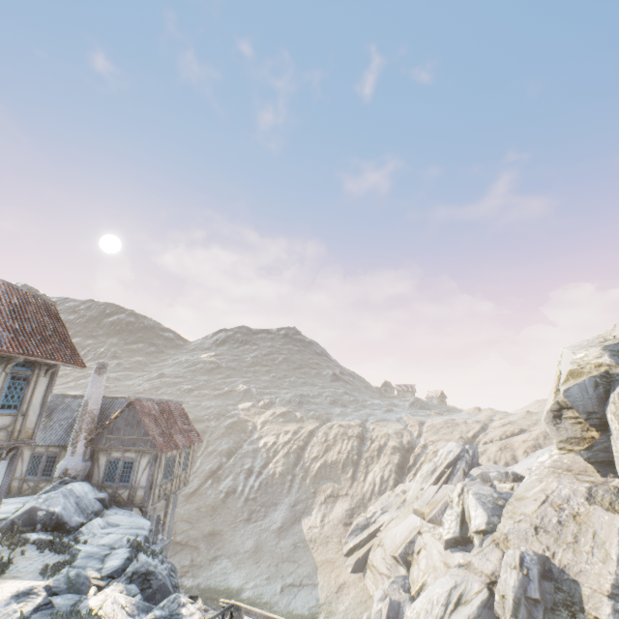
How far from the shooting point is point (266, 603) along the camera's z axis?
2555 cm

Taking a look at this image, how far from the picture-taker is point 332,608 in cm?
2464

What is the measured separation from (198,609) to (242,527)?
1263 inches

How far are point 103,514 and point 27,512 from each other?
3.22m

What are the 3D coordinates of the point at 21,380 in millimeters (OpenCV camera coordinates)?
(-10524, 2600, 11320)

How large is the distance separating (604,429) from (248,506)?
120 ft

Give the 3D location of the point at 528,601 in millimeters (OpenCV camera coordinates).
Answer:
(11989, 15958, 16938)

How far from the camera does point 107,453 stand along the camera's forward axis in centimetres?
1873

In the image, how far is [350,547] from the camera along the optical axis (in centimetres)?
3128

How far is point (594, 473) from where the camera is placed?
2097 cm

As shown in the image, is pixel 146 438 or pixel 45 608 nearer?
pixel 45 608

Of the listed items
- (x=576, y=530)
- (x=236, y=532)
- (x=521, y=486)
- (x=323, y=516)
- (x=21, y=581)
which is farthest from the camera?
(x=323, y=516)

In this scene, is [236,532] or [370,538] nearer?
[370,538]

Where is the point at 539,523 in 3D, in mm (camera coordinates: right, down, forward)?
(15110, 14093, 20359)

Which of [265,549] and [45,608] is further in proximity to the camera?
[265,549]

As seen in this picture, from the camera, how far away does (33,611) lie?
25.7 feet

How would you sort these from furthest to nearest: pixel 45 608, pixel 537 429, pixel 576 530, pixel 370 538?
pixel 537 429 → pixel 370 538 → pixel 576 530 → pixel 45 608

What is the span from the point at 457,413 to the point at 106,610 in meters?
76.3

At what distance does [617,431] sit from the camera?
18453 mm

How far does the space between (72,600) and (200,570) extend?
26.4 meters

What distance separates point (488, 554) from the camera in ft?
68.9

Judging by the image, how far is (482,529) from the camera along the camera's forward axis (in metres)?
22.7

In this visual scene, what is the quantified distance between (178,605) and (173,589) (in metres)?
3.12
